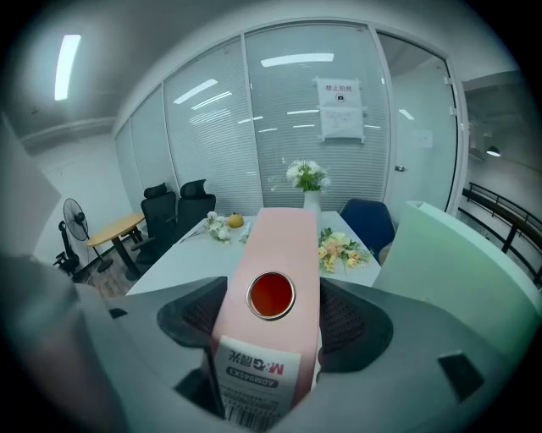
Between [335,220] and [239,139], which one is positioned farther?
[239,139]

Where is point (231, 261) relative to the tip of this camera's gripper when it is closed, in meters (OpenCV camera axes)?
(-0.152, 0.141, 0.408)

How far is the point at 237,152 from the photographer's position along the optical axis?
105.3cm

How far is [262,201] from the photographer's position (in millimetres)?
1193

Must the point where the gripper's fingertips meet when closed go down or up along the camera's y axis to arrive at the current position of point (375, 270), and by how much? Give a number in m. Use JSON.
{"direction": "down", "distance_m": 0.143}

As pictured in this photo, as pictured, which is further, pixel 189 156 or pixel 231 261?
pixel 189 156

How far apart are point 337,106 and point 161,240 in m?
1.988

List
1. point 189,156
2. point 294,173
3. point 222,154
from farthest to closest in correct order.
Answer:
point 189,156, point 222,154, point 294,173

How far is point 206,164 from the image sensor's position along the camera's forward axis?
3.897 feet

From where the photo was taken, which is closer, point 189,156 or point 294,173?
point 294,173

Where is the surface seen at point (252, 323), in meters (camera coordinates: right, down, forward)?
(-0.010, 0.067, 0.066)

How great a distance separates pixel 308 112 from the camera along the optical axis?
30.61 inches

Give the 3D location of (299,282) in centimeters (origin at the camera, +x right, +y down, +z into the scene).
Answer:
(2.0, 4.5, 7.9)

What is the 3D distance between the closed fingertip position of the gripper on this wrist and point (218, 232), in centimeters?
58.5

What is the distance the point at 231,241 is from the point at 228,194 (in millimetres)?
743

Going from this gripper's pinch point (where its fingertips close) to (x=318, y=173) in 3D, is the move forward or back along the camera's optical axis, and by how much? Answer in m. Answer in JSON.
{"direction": "forward", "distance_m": 0.343}

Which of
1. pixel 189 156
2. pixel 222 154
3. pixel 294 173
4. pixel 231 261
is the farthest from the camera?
pixel 189 156

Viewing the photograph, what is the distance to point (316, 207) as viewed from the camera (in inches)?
20.74

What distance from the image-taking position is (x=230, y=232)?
0.739 metres

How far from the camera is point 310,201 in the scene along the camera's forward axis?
522mm

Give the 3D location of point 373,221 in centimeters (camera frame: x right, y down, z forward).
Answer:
(70.3, 3.4, 72.8)

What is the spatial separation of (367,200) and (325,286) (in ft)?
3.239

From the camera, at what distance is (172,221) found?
3.813 ft

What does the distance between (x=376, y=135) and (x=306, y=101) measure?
1.949 ft

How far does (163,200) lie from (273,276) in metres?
1.919

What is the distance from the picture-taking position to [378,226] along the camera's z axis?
2.317 ft

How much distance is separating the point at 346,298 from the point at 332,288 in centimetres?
1.3
